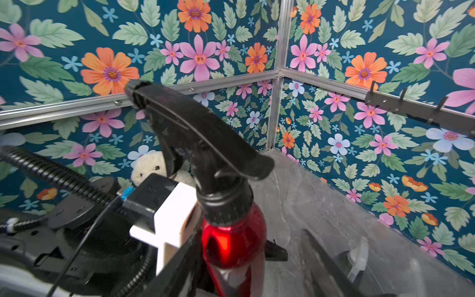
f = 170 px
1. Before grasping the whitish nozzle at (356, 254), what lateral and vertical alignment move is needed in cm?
right: 23.8, down: 26.9
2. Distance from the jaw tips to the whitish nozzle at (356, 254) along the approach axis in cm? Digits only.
16.3
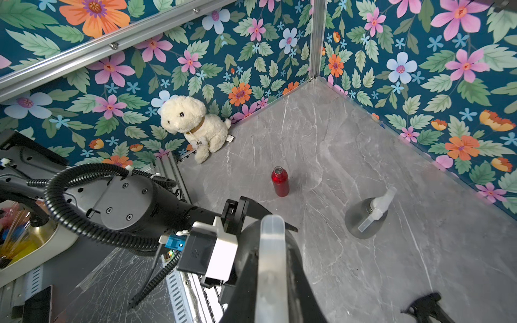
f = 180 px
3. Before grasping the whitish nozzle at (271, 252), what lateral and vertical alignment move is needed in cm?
right: 0.1, up: 1.6
